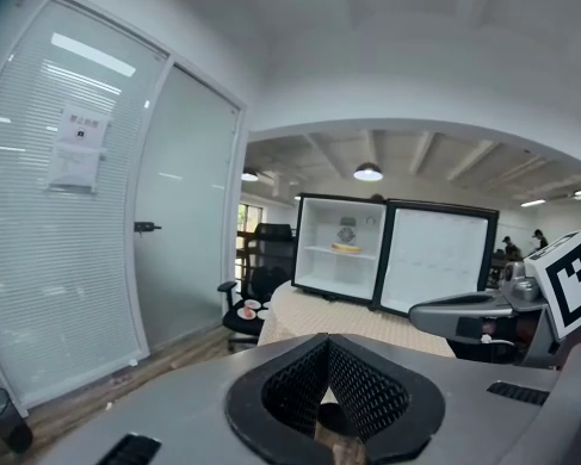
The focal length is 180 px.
Point (315, 122) sits 1.62 m from the camera.
Seen from the camera, point (248, 141) lies at a depth of 2.23 m.
Of point (354, 297) and point (447, 131), the one in front from the camera's view is point (354, 297).
From the viewpoint of this photo, point (452, 154) is 2.56 m away.
In this image, the depth of point (395, 253) is roughly 0.59 m.
The 3D distance between point (447, 131) and point (315, 122) comes to 1.24 m.
The estimated depth of point (173, 316) from the camera is 1.40 m.
